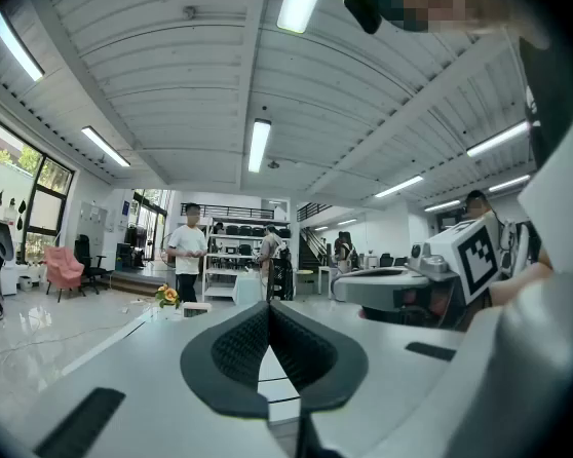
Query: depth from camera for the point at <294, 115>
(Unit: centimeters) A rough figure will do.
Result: approx. 181 cm
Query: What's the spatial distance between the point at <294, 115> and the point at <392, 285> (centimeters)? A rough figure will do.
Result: approx. 230 cm
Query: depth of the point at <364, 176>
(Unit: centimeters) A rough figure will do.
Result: approx. 337 cm
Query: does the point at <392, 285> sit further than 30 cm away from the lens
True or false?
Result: false
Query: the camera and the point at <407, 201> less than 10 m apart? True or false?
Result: true
